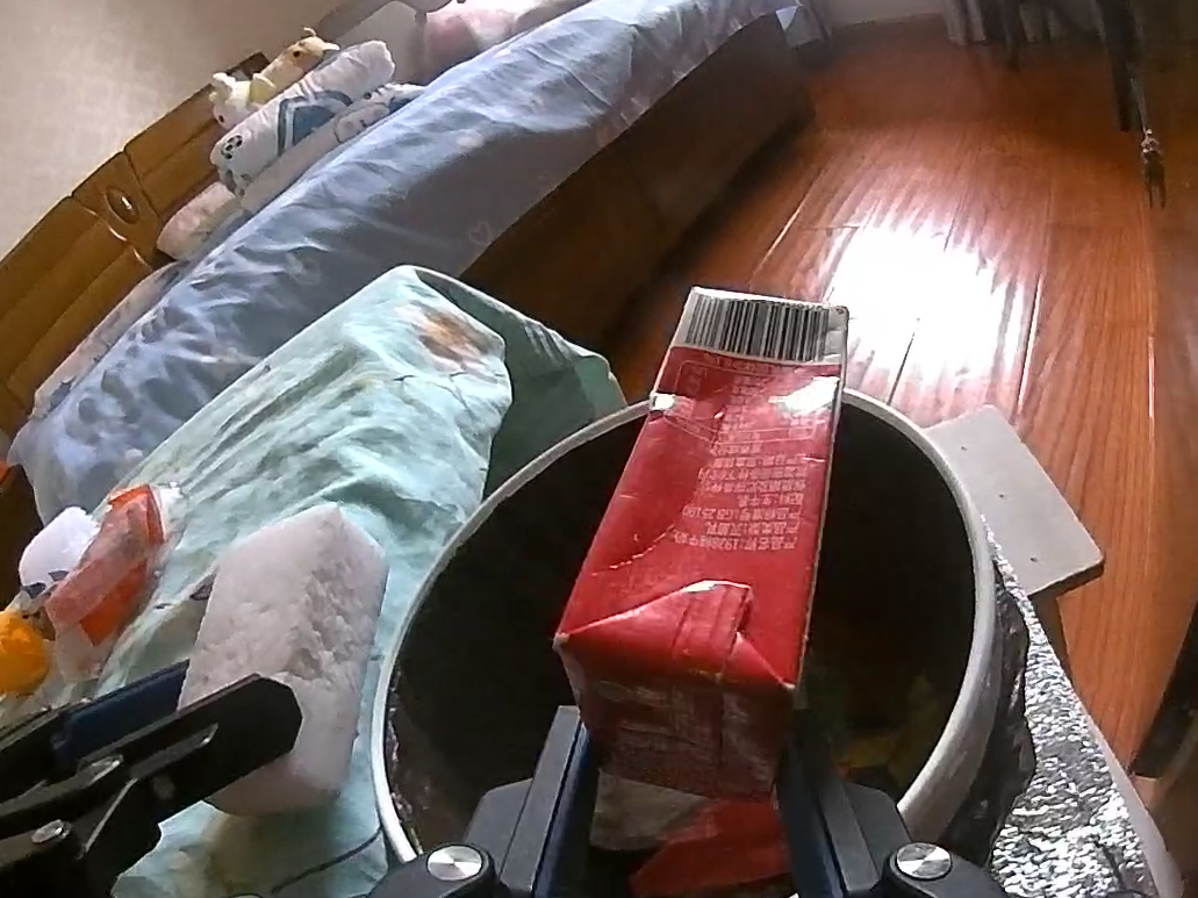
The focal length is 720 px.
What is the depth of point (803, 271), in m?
1.140
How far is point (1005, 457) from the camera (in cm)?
49.7
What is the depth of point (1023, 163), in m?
1.128
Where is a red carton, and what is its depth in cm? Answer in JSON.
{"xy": [680, 639], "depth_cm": 8.8}
